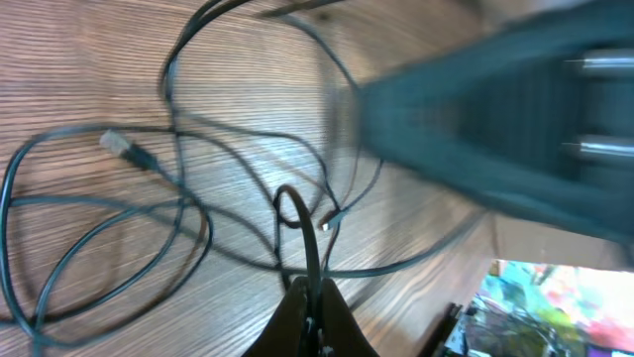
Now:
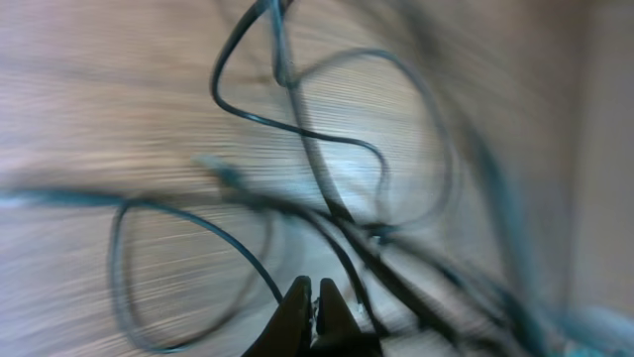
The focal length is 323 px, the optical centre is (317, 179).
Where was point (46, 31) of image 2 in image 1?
out of view
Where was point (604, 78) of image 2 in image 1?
[493, 27]
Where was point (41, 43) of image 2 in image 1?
out of view
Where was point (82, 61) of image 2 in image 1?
out of view
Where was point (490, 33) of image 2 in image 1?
out of view
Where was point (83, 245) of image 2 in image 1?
out of view
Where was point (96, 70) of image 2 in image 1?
out of view
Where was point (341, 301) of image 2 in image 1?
on the gripper
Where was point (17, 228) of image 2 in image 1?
out of view
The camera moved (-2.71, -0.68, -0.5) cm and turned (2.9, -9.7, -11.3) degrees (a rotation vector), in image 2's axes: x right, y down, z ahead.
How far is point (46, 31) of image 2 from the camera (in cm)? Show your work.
In image 1: out of view, so can't triangulate
Depth: about 14.4 cm
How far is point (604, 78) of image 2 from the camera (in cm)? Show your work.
In image 1: (493, 27)
Lens distortion: small
Corrected for the turn = (493, 27) rotated by (-2.9, 9.7, 11.3) degrees = (596, 76)
Disparity in x = 596 - 604 = -8 px, too small to triangulate
Depth: about 73.6 cm
